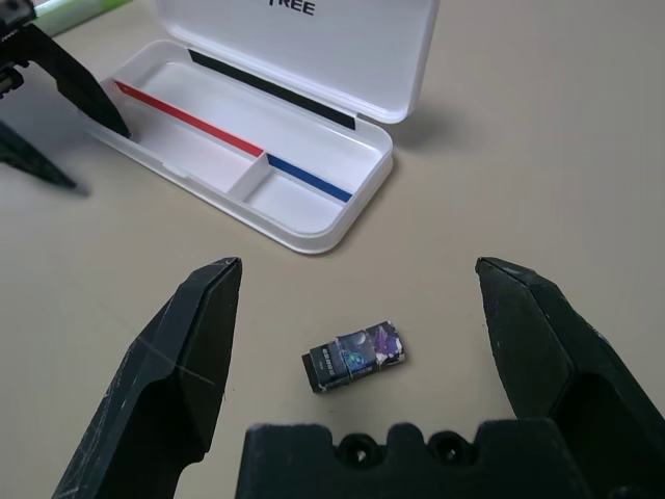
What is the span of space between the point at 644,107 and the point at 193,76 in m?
0.290

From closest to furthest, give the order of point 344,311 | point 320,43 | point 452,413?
point 452,413 → point 344,311 → point 320,43

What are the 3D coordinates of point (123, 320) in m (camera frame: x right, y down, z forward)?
(-0.098, 0.035, 0.196)

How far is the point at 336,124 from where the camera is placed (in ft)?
0.828

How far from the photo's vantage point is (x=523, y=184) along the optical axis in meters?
0.221

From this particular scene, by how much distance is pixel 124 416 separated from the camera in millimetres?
68

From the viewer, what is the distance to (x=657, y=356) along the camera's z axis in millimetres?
170

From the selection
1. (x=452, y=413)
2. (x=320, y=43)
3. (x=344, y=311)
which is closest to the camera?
(x=452, y=413)

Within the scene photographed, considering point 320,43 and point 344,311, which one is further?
point 320,43

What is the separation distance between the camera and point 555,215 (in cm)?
20.9

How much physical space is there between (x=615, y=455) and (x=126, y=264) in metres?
0.212

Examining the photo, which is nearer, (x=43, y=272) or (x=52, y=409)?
(x=52, y=409)

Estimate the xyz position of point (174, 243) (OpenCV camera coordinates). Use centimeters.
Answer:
(-8.1, -0.2, 21.8)

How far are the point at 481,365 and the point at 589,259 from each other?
0.254 ft

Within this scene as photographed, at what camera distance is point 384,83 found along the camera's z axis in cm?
22.4

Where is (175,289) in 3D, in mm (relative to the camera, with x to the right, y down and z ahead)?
(-76, 21, 205)

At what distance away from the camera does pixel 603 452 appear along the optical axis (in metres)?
0.072

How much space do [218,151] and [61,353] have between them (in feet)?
0.454

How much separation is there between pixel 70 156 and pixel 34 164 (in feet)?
0.085

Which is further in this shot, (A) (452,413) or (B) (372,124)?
(B) (372,124)

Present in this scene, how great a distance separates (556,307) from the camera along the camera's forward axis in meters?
0.088

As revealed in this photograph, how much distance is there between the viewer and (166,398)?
78 mm
